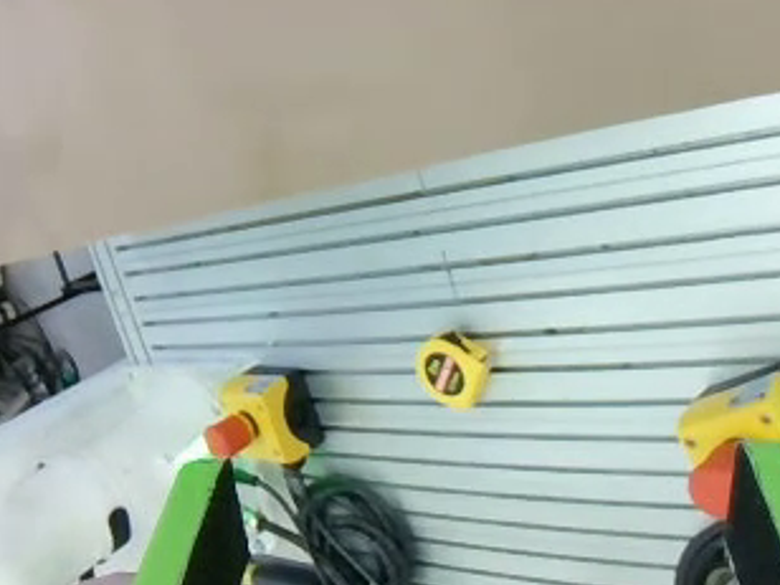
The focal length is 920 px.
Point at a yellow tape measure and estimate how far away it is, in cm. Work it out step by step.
Position in the image: (452, 365)
Opposite edges: (419, 352), (485, 385)
Span in the image = √((485 - 419)² + (385 - 352)²) = 74 px
True span ≈ 6.1 cm
Distance = focal length × true span / span in the image = 920 × 6.1 / 74 = 75.8 cm
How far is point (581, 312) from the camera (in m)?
0.661
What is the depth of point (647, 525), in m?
0.694
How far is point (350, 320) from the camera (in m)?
0.801
